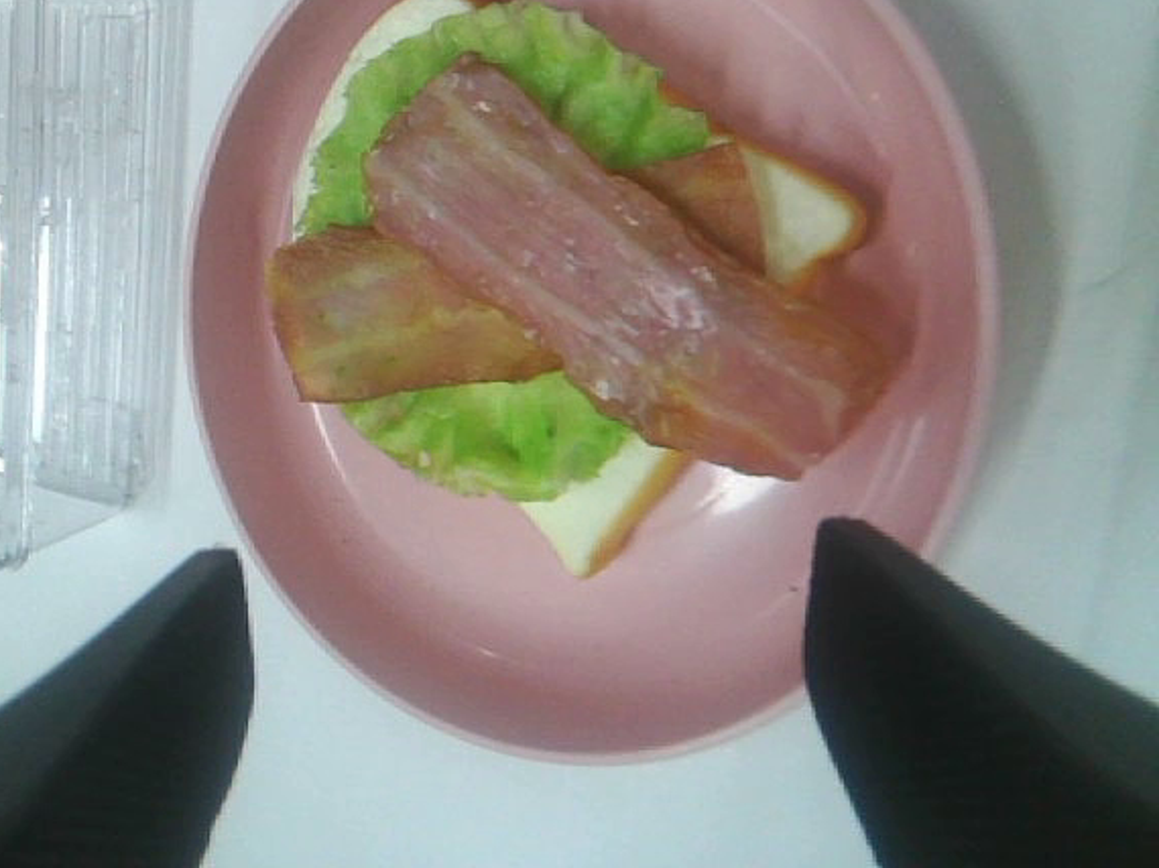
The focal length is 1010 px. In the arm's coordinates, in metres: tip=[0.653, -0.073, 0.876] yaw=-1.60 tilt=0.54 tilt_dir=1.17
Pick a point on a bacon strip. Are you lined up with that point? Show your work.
Bacon strip: pixel (737, 375)
Spot straight below the gripper: (746, 417)
Error right in the picture ~ -0.002 m
Error up in the picture ~ 0.009 m
Picture right, in the arm's axes = (cos(yaw), sin(yaw)) = (cos(-1.60), sin(-1.60)) = (-0.029, -1.000)
Picture up, in the arm's axes = (-sin(yaw), cos(yaw)) = (1.000, -0.029)
Move = error right * picture right + error up * picture up = -0.002 * (-0.029, -1.000) + 0.009 * (1.000, -0.029) = (0.009, 0.002) m
Goal = tip + move = (0.653, -0.073) + (0.009, 0.002) = (0.662, -0.071) m
Distance to move = sqrt(0.009**2 + 0.002**2) = 0.009 m
Lined up (within 0.02 m)? 0.009 < 0.02, so yes
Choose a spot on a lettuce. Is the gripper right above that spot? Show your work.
Lettuce: pixel (529, 440)
Spot straight below the gripper: (746, 417)
Error right in the picture ~ -0.053 m
Error up in the picture ~ -0.013 m
Picture right, in the arm's axes = (cos(yaw), sin(yaw)) = (cos(-1.60), sin(-1.60)) = (-0.029, -1.000)
Picture up, in the arm's axes = (-sin(yaw), cos(yaw)) = (1.000, -0.029)
Move = error right * picture right + error up * picture up = -0.053 * (-0.029, -1.000) + (-0.013) * (1.000, -0.029) = (-0.011, 0.053) m
Goal = tip + move = (0.653, -0.073) + (-0.011, 0.053) = (0.642, -0.020) m
Distance to move = sqrt((-0.011)**2 + 0.053**2) = 0.054 m
Lined up (within 0.02 m)? 0.054 >= 0.02, so no
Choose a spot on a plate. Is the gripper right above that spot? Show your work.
Plate: pixel (438, 594)
Spot straight below the gripper: (746, 417)
Error right in the picture ~ -0.088 m
Error up in the picture ~ -0.065 m
Picture right, in the arm's axes = (cos(yaw), sin(yaw)) = (cos(-1.60), sin(-1.60)) = (-0.029, -1.000)
Picture up, in the arm's axes = (-sin(yaw), cos(yaw)) = (1.000, -0.029)
Move = error right * picture right + error up * picture up = -0.088 * (-0.029, -1.000) + (-0.065) * (1.000, -0.029) = (-0.062, 0.090) m
Goal = tip + move = (0.653, -0.073) + (-0.062, 0.090) = (0.591, 0.017) m
Distance to move = sqrt((-0.062)**2 + 0.090**2) = 0.109 m
Lined up (within 0.02 m)? 0.109 >= 0.02, so no
